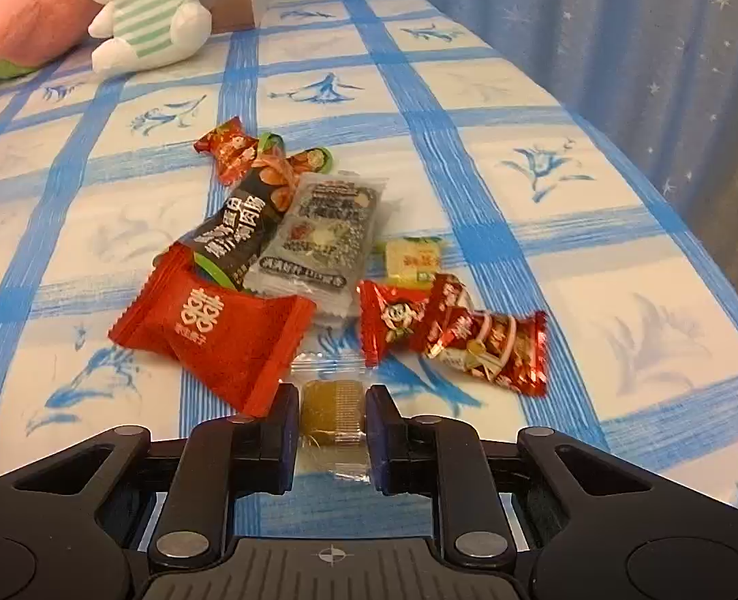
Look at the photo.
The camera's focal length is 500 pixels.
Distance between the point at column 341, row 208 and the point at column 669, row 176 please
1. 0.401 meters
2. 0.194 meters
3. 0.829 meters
3.
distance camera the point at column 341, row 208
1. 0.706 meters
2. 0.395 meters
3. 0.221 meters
3.
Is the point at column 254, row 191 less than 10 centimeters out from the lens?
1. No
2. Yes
1.
